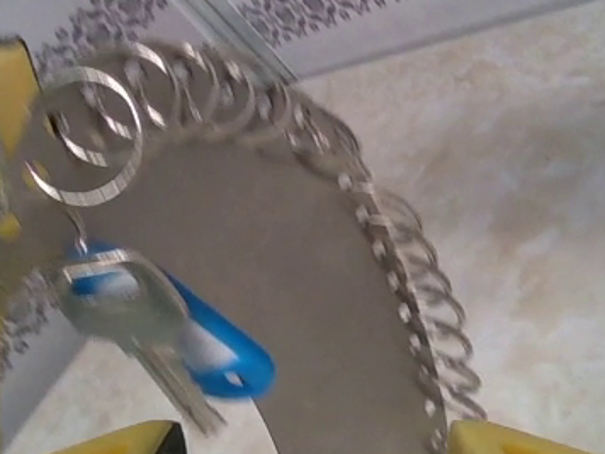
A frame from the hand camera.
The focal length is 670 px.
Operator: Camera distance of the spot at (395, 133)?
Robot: Approx. 56.2 centimeters
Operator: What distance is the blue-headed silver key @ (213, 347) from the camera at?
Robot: Approx. 12.5 centimeters
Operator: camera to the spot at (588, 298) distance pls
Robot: Approx. 32.0 centimeters
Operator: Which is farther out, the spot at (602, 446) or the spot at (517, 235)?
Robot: The spot at (517, 235)
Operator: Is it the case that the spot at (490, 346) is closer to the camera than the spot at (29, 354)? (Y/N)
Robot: Y
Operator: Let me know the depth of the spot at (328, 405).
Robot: Approx. 14.9 centimeters
